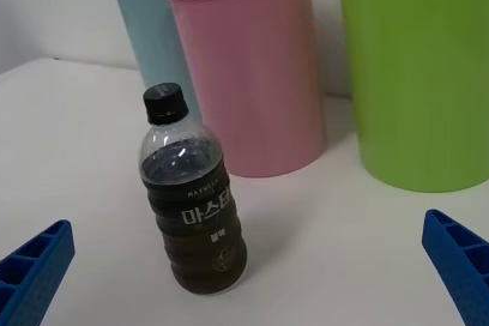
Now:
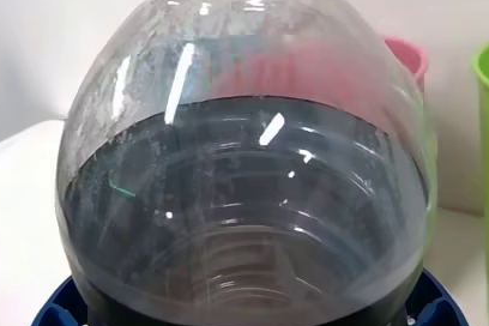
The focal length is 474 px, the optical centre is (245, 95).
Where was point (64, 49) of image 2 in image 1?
out of view
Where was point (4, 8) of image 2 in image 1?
out of view
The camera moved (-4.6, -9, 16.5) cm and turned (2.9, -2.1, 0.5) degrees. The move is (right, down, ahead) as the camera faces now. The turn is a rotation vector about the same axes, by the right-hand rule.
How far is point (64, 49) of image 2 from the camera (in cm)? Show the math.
In image 1: out of view, so can't triangulate
Estimated depth ≈ 88.9 cm
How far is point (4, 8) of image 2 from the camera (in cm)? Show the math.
In image 1: out of view, so can't triangulate
Estimated depth ≈ 96.8 cm
